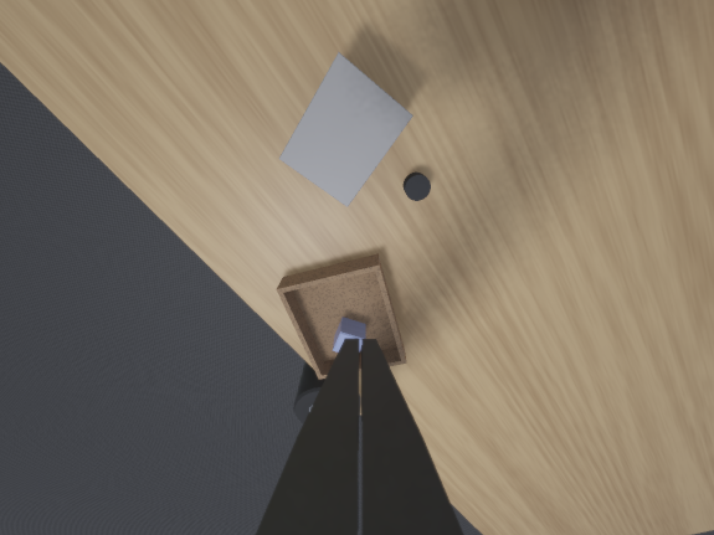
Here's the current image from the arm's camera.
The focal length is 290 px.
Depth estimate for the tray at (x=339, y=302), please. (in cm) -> 32.4
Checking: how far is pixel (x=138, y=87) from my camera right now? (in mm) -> 237
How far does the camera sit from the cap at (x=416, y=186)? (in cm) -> 25.1
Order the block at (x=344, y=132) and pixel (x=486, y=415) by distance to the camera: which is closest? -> block at (x=344, y=132)
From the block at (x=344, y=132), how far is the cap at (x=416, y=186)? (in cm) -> 8.6
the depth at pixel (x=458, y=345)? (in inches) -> 13.8
